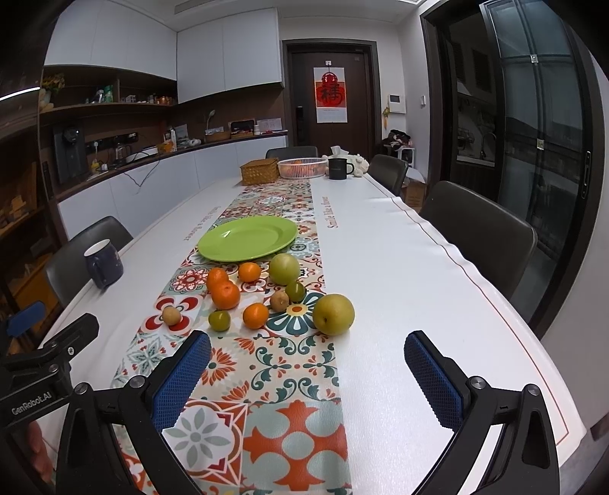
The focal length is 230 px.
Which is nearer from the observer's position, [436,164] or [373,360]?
[373,360]

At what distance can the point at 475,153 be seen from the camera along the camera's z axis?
202.9cm

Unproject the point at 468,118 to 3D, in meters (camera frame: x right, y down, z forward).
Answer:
(1.835, -1.646, 1.829)

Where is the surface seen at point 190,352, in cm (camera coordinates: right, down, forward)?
(-5.1, 3.9, 8.7)

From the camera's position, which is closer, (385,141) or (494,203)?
(494,203)

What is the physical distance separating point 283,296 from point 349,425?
18.1cm

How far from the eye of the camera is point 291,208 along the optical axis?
68.3 centimetres

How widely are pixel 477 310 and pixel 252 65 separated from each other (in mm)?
2283

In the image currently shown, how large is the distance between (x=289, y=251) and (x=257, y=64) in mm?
2033

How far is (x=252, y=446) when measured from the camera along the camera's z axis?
0.516 feet

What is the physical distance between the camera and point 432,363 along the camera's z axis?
0.078m

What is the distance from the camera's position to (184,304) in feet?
1.087

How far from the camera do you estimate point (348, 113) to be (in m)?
2.139

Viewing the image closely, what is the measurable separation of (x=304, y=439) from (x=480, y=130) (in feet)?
10.395

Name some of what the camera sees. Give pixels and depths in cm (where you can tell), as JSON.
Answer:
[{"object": "empty green plate", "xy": [247, 238], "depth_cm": 51.0}, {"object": "dark blue mug", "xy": [103, 263]}, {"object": "small brown fruit", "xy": [171, 315], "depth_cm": 28.3}, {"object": "green apple", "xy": [284, 269], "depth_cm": 34.7}, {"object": "yellow pear", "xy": [333, 314], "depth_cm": 25.1}]

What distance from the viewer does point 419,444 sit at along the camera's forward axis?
0.144 m

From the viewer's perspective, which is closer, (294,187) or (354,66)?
(294,187)

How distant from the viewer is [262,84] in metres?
1.612
